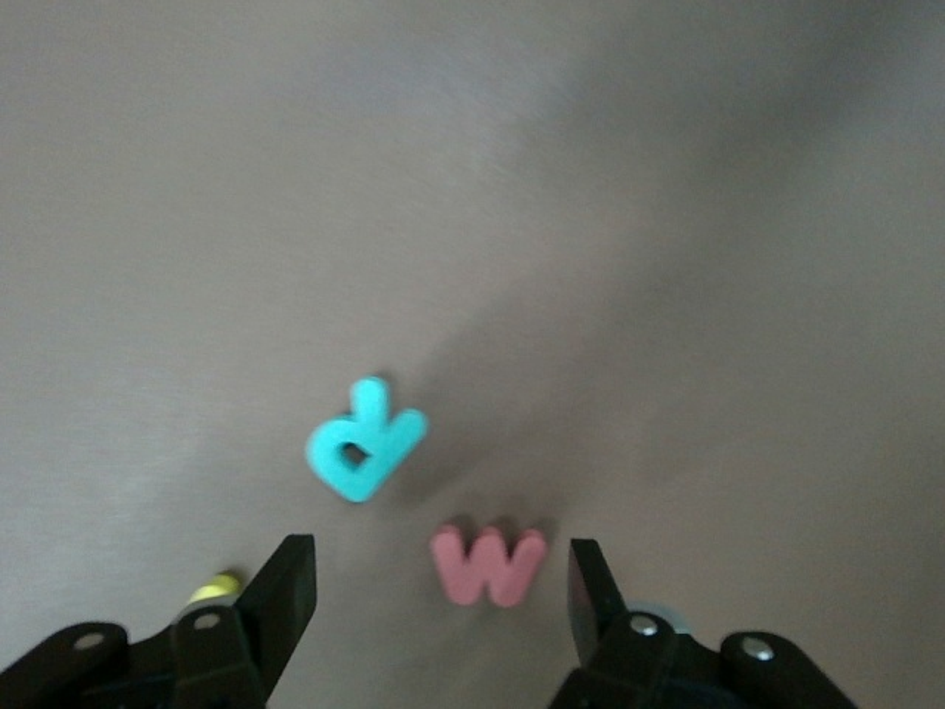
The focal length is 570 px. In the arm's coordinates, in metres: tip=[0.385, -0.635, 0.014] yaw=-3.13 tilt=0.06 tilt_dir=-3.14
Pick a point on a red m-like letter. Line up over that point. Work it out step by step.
Red m-like letter: pixel (489, 563)
Going straight down, the gripper lands at: (441, 550)
Error right in the image ≈ 0.015 m
Error up in the image ≈ -0.005 m
Image right, in the arm's axes = (cos(yaw), sin(yaw)) = (cos(-3.13), sin(-3.13)) = (-1.000, -0.012)
Image up, in the arm's axes = (-sin(yaw), cos(yaw)) = (0.012, -1.000)
Move = error right × image right + error up × image up = 0.015 × (-1.000, -0.012) + (-0.005) × (0.012, -1.000) = (-0.015, 0.005) m
New position = tip + move = (0.385, -0.635) + (-0.015, 0.005) = (0.370, -0.630) m
Length of the move = √((-0.015)² + 0.005²) = 0.016 m
Lined up already (within 0.02 m)? 0.016 < 0.02, so yes
